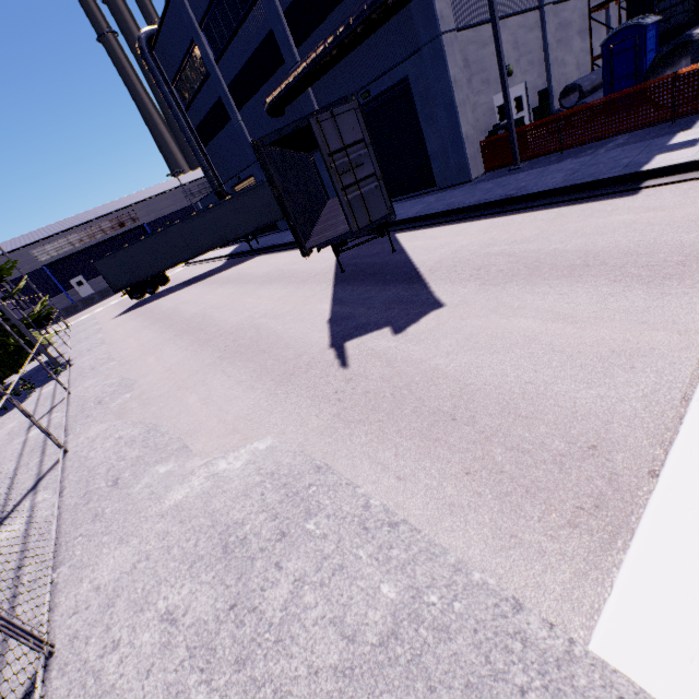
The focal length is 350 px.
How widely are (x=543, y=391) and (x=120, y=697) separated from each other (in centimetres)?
451

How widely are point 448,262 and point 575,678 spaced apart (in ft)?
24.0

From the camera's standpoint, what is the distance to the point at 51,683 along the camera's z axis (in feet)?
9.70

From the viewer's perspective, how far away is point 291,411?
5324mm

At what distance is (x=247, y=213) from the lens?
73.8ft

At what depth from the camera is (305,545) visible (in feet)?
10.3

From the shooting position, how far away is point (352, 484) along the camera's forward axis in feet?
12.0

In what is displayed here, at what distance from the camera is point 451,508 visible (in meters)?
3.02

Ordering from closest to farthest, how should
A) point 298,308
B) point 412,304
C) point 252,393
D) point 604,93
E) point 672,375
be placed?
point 672,375 < point 252,393 < point 412,304 < point 298,308 < point 604,93

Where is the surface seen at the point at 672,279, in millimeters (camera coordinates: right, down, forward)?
(4130, -902, 4473)

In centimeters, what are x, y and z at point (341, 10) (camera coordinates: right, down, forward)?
(-34, -1421, 1465)

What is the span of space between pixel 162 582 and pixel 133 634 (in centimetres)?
41

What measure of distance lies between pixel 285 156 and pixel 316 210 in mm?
2472

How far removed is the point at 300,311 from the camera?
922 cm

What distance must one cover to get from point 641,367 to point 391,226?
11.2 metres

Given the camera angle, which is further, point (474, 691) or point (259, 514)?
point (259, 514)

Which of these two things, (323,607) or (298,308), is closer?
(323,607)

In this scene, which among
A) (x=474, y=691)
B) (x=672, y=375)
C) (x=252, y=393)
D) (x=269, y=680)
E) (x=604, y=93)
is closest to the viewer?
(x=474, y=691)

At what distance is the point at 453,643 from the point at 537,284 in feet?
16.8

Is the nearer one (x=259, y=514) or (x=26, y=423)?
(x=259, y=514)

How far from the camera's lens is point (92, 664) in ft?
9.70

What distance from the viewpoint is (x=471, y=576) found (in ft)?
8.24

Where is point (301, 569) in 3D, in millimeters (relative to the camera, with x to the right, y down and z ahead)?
(-403, 1867, 2965)
